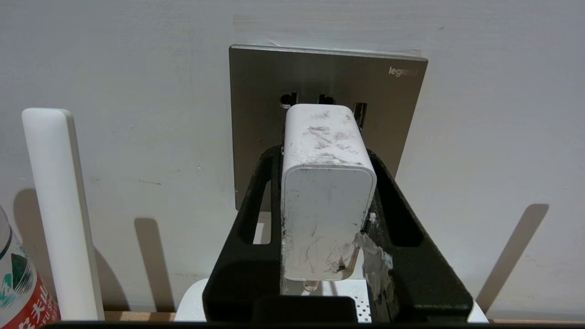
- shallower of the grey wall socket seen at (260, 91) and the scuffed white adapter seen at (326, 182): The scuffed white adapter.
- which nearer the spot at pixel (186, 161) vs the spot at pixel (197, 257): The spot at pixel (186, 161).
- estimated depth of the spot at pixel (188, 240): 19 cm.
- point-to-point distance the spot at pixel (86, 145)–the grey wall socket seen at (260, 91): 10 cm.
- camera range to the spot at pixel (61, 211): 10 cm.
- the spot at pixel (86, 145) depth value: 15 cm.
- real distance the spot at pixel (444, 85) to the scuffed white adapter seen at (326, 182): 9 cm.
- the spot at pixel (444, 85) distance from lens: 14 cm.
